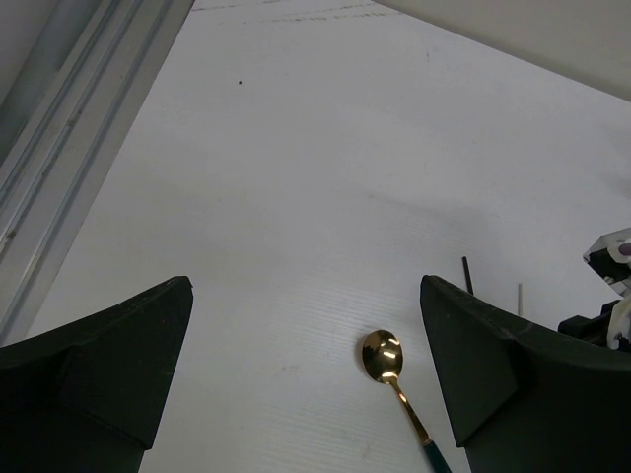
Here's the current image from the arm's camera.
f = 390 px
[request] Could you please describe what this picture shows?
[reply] Two dark gripper fingers are open above a pale surface where a gold-coloured spoon with a dark handle lies, with a metal rail on the left and a partly visible black and white object on the right.
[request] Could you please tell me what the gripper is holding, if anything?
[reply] Nothing, it's empty.
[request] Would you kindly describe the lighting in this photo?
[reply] The lighting is rather dim and grey, with soft shadows on the surface.
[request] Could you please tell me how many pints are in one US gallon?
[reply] Eight pints
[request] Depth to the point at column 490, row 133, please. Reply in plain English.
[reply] That's 48.1 cm.
